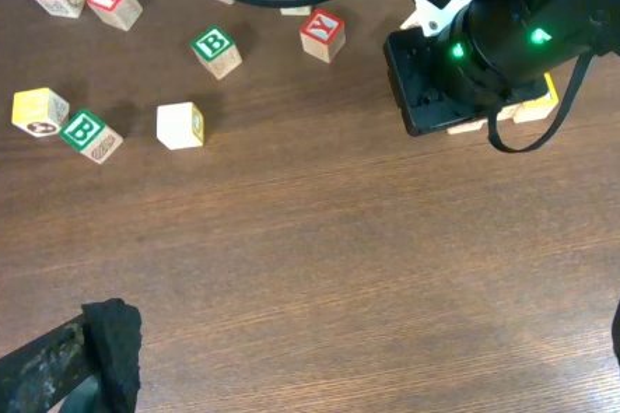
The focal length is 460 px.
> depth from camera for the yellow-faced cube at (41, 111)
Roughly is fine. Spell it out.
Thirty-eight centimetres
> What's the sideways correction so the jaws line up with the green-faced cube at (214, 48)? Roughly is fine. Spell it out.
Left by thirteen centimetres
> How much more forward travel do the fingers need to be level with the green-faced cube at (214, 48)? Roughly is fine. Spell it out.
Thirty-three centimetres
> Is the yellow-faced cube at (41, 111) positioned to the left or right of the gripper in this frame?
Left
